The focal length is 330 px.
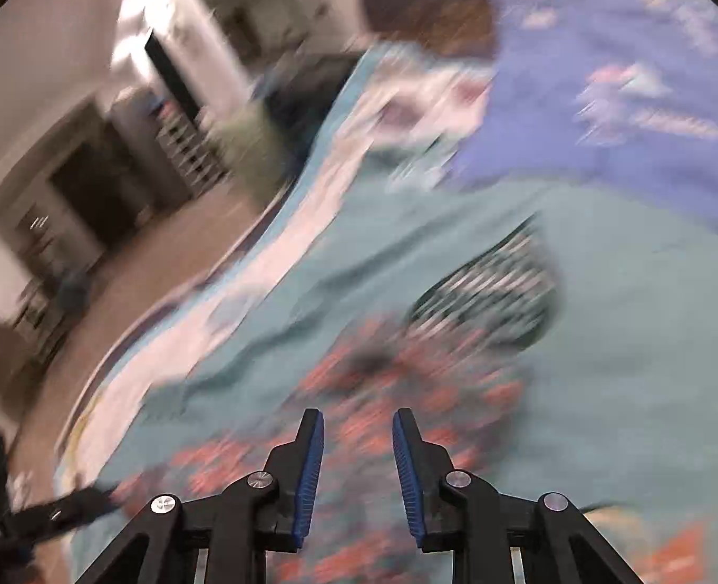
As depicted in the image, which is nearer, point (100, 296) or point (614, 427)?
point (614, 427)

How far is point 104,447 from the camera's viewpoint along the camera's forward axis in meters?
0.311

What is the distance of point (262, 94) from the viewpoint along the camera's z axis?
671 mm

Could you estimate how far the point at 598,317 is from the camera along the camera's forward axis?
0.558 ft

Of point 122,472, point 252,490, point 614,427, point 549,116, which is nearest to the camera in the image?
point 252,490

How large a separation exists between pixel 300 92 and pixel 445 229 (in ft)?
1.705

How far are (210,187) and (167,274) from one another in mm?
1705

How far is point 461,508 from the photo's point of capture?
64mm

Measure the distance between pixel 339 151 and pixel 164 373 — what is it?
493mm

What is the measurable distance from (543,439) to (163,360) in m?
0.444

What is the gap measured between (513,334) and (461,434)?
0.262 ft

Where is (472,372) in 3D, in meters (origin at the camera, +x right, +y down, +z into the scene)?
(0.079, 0.054, 0.211)

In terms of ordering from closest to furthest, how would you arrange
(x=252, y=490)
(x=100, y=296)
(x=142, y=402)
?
(x=252, y=490)
(x=142, y=402)
(x=100, y=296)

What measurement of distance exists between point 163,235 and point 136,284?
765 millimetres

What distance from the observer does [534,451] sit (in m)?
0.144

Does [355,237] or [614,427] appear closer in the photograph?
[614,427]

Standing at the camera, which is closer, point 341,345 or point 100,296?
point 341,345

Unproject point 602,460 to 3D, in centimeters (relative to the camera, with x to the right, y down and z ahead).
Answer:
(12.3, 7.9, 11.2)

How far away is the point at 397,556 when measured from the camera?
13.7 centimetres

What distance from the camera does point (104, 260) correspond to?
357.6 centimetres

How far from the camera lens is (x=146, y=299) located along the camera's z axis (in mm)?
1867

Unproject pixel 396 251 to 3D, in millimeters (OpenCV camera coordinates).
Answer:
(42, -47, 370)

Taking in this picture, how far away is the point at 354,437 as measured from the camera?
22.3cm
